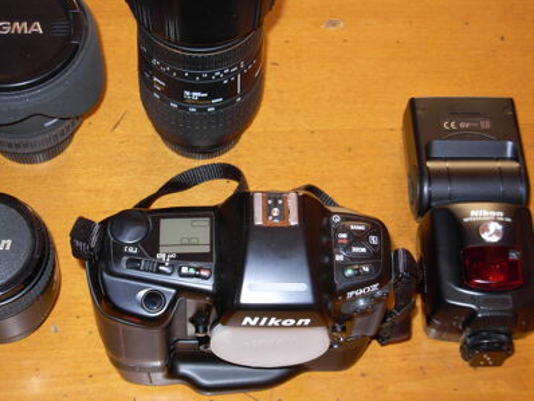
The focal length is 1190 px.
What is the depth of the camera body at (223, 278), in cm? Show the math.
Endpoints: (75, 258), (414, 258)
Actual size: about 18.4 cm
Apparent size = 414 - 75 = 339 px
Depth = focal length * actual size / apparent size = 1190 * 18.4 / 339 = 64.6 cm
